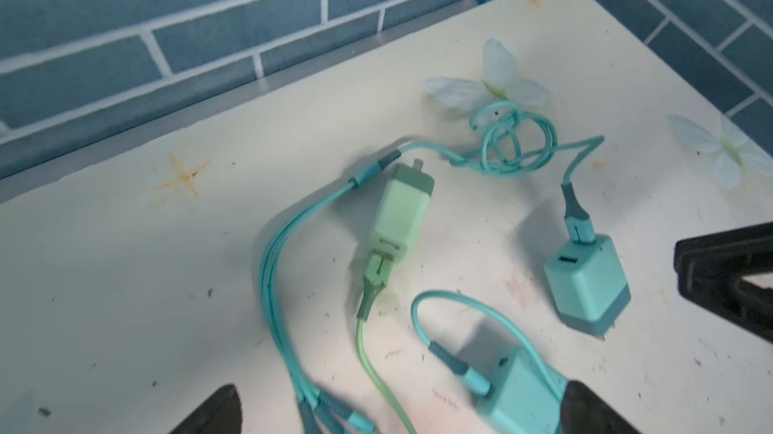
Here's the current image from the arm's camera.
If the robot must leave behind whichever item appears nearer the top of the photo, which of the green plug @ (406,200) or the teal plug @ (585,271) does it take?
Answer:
the teal plug
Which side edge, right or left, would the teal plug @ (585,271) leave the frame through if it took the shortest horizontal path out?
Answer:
right
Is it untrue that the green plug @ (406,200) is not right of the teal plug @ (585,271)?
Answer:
no
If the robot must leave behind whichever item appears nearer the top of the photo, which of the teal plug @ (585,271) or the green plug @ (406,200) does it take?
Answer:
the teal plug
